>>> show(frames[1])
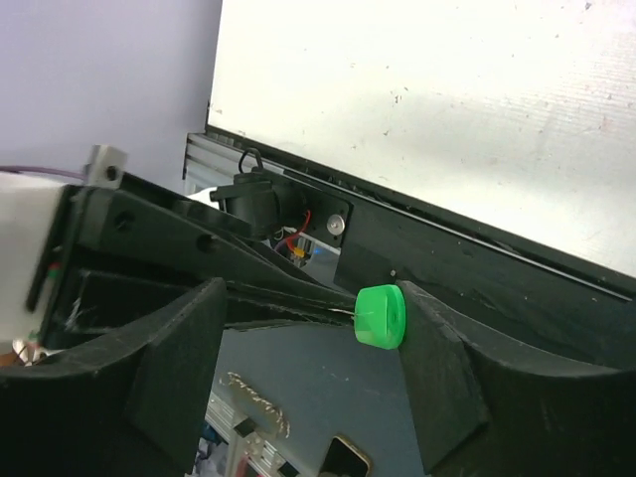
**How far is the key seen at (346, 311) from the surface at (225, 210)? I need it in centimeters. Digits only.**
34.3

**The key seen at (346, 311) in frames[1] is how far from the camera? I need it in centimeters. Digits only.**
17.8

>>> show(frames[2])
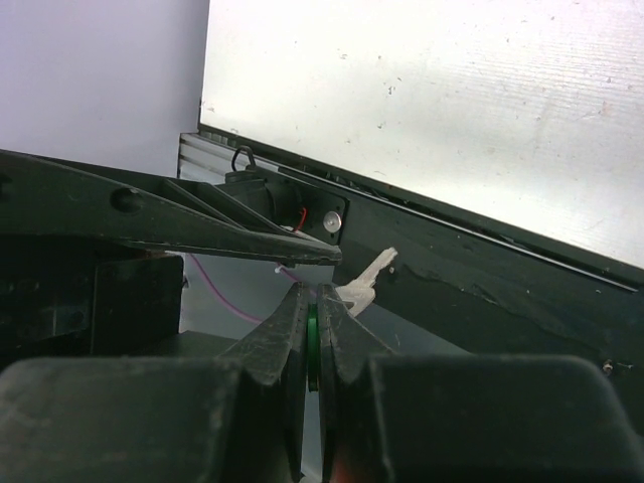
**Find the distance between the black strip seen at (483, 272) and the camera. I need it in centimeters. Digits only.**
44.2

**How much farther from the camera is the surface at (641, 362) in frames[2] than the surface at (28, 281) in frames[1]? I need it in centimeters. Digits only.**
22.2

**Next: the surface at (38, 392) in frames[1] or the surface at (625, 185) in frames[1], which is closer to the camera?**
surface at (38, 392) in frames[1]

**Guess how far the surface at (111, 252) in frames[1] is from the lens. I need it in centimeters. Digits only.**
14.1

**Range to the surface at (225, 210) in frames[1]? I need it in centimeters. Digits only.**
48.9

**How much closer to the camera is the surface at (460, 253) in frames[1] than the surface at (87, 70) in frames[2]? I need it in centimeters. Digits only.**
11.5

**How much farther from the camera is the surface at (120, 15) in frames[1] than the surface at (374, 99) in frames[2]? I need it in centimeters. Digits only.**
8.8

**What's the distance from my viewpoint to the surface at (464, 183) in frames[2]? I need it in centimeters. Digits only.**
43.7

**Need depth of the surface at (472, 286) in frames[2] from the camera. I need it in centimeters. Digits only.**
45.2

